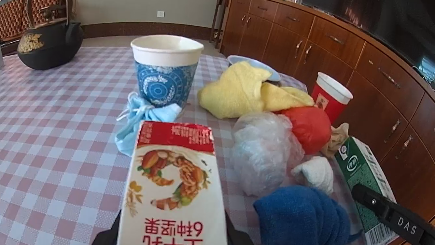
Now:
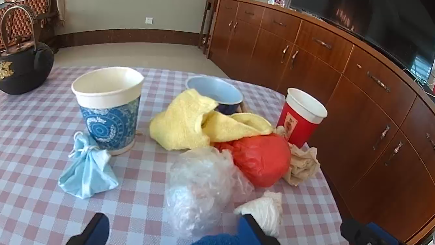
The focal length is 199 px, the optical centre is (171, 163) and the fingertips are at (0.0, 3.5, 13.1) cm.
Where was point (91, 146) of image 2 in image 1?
[148, 106]
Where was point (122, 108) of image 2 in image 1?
[185, 69]
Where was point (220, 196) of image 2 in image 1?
[285, 152]
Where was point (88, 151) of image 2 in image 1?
[147, 110]
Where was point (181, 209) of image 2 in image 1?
[257, 161]
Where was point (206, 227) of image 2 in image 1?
[277, 181]
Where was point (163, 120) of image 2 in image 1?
[218, 87]
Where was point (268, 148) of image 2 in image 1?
[314, 116]
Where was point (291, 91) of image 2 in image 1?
[320, 74]
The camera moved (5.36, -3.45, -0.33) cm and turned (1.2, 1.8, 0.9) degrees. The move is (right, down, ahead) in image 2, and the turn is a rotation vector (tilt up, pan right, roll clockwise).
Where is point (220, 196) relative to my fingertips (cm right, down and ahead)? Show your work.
Same point in image 1: (285, 152)
Lens distortion: too large to triangulate
Depth ≈ 15.6 cm
Right of the camera ≈ 4.0 cm
Down from the camera ≈ 2.6 cm
From the fingertips = (right, down, depth) - fingertips = (4.0, 2.6, 15.6) - (0.0, 3.5, 13.1) = (4.0, -0.9, 2.5) cm
Would closing now pinch that exact spot? no
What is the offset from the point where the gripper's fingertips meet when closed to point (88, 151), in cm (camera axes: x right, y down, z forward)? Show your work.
Same point in image 1: (147, 110)
Lens distortion: too large to triangulate
Depth ≈ 18.9 cm
Right of the camera ≈ -8.3 cm
Down from the camera ≈ -1.2 cm
From the fingertips = (right, down, depth) - fingertips = (-8.3, -1.2, 18.9) - (0.0, 3.5, 13.1) = (-8.3, -4.7, 5.8) cm
Would closing now pinch that exact spot? no
